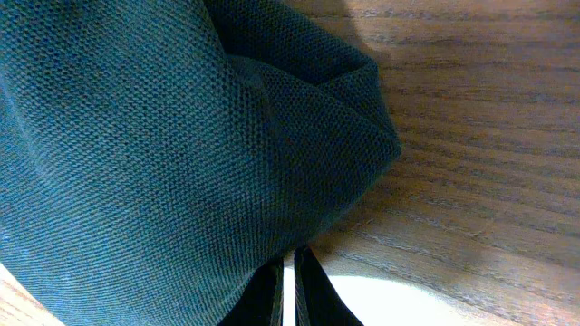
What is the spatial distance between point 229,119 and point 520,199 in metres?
0.070

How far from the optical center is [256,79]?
0.226 feet

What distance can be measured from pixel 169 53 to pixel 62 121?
31 mm

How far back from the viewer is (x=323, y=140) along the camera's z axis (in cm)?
7.1

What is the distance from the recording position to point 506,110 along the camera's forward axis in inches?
2.53

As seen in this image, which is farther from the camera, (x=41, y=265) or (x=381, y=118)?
(x=41, y=265)

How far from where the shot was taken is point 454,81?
0.216ft

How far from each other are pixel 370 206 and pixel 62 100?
82mm

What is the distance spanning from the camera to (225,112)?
0.217 ft

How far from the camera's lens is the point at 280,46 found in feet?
0.240

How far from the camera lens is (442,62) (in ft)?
0.216

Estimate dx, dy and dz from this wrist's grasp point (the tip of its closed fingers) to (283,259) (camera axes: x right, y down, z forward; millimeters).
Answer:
(-1, -4, -3)

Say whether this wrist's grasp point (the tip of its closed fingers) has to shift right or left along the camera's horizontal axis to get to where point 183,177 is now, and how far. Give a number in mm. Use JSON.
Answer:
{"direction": "left", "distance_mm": 25}

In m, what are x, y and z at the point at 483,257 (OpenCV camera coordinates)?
(0.050, 0.025, 0.075)

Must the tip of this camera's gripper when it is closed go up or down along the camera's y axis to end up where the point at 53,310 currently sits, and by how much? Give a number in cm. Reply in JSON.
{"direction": "down", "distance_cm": 2.3}

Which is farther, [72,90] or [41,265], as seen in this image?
[41,265]

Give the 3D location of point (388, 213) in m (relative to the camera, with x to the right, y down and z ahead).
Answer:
(0.028, 0.014, 0.081)

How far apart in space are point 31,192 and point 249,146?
70 mm

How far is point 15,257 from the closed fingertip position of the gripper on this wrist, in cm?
9.0

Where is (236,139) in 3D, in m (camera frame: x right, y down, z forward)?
(-0.011, -0.005, 0.067)

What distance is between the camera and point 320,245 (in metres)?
0.092

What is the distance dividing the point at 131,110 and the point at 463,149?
79 millimetres

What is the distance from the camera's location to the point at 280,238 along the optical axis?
79 mm

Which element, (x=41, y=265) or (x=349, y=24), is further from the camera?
(x=41, y=265)

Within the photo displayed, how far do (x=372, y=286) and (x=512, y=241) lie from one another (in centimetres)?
3.9
